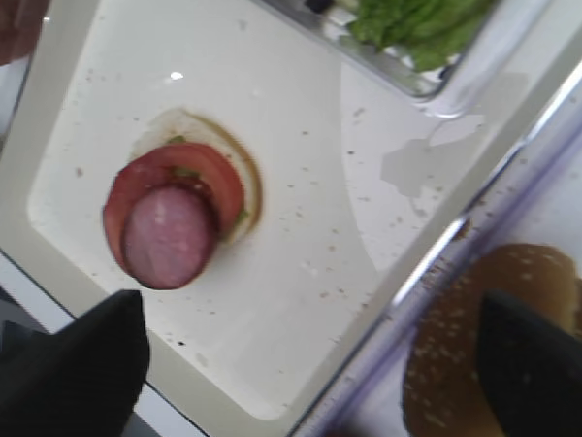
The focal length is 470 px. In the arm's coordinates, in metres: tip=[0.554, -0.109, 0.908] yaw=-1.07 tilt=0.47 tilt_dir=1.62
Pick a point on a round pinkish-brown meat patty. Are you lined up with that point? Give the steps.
Round pinkish-brown meat patty: pixel (171, 234)
Going straight down, the gripper lands at: (418, 220)
Error right in the picture ≈ -0.114 m
Error up in the picture ≈ -0.010 m
Picture right, in the arm's axes = (cos(yaw), sin(yaw)) = (cos(-1.07), sin(-1.07)) = (0.480, -0.877)
Picture up, in the arm's axes = (-sin(yaw), cos(yaw)) = (0.877, 0.480)
Move = error right * picture right + error up * picture up = -0.114 * (0.480, -0.877) + (-0.010) * (0.877, 0.480) = (-0.063, 0.095) m
New position = tip + move = (0.554, -0.109) + (-0.063, 0.095) = (0.491, -0.014) m
Distance to move = sqrt((-0.063)^2 + 0.095^2) = 0.114 m
Lined up (within 0.02 m)? 0.114 >= 0.02, so no
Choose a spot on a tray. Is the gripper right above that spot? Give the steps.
Tray: pixel (444, 96)
Going straight down, the gripper lands at: (418, 220)
Error right in the picture ≈ 0.009 m
Error up in the picture ≈ 0.060 m
Picture right, in the arm's axes = (cos(yaw), sin(yaw)) = (cos(-1.07), sin(-1.07)) = (0.480, -0.877)
Picture up, in the arm's axes = (-sin(yaw), cos(yaw)) = (0.877, 0.480)
Move = error right * picture right + error up * picture up = 0.009 * (0.480, -0.877) + 0.060 * (0.877, 0.480) = (0.057, 0.021) m
New position = tip + move = (0.554, -0.109) + (0.057, 0.021) = (0.611, -0.088) m
Distance to move = sqrt(0.057^2 + 0.021^2) = 0.061 m
Lined up (within 0.02 m)? 0.061 >= 0.02, so no
